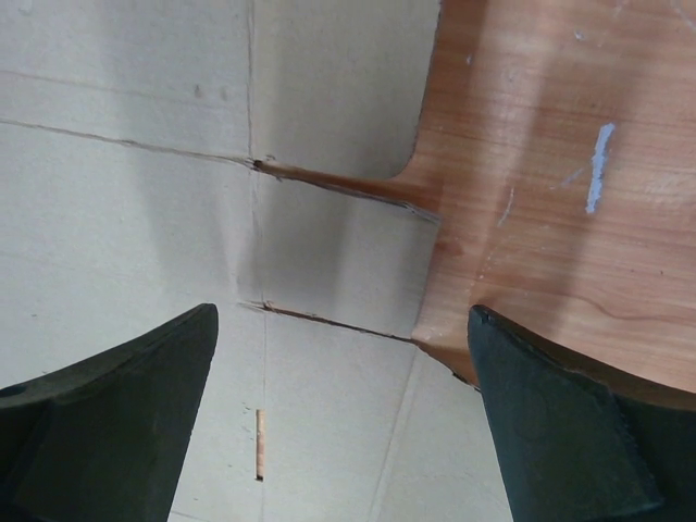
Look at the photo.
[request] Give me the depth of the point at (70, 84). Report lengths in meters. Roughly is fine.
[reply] 0.14 meters
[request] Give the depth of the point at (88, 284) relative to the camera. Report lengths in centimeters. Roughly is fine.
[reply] 18 centimeters
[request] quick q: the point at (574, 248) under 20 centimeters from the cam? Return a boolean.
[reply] true
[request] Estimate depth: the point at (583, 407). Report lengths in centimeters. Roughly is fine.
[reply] 8 centimeters
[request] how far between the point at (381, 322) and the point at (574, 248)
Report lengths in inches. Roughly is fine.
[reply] 3 inches
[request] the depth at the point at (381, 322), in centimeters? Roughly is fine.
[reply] 16 centimeters
